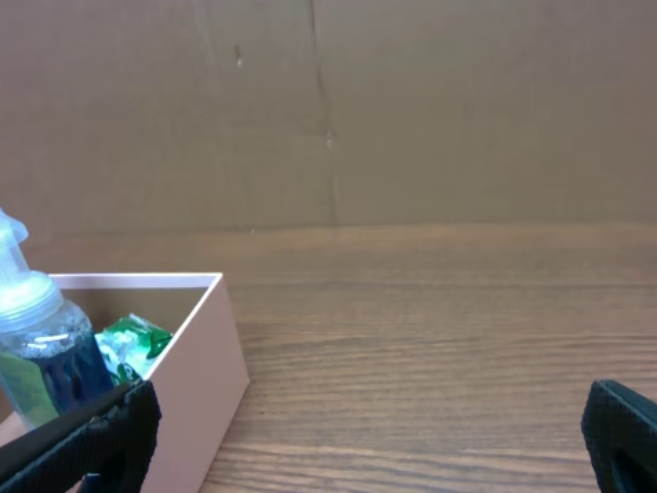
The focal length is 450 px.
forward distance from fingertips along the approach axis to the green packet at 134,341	15cm
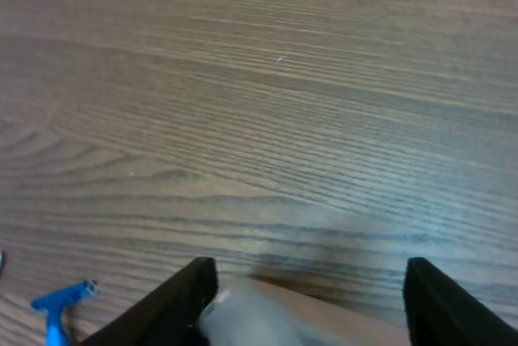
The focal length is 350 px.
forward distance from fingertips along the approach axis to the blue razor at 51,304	10cm
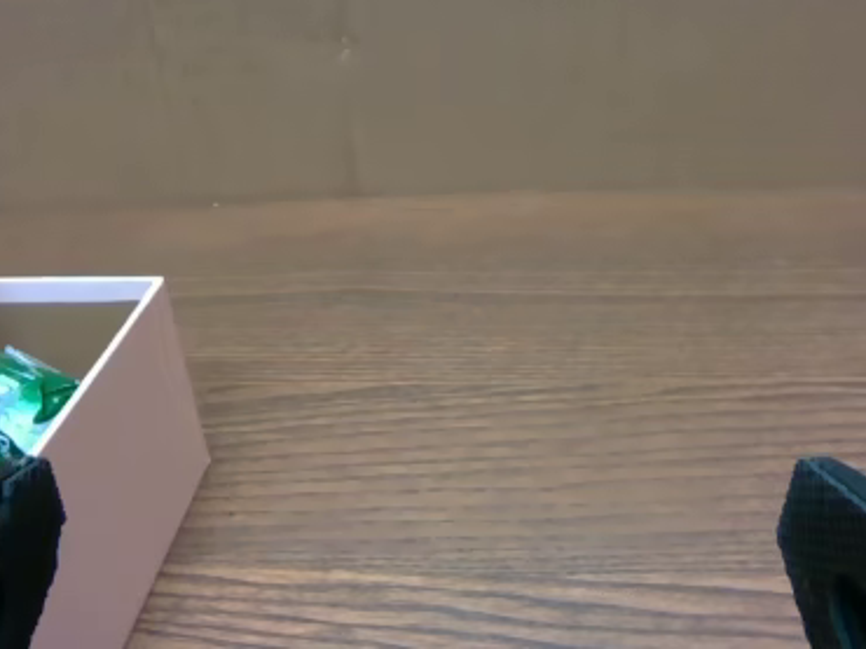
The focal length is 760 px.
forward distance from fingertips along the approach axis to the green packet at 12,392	15cm
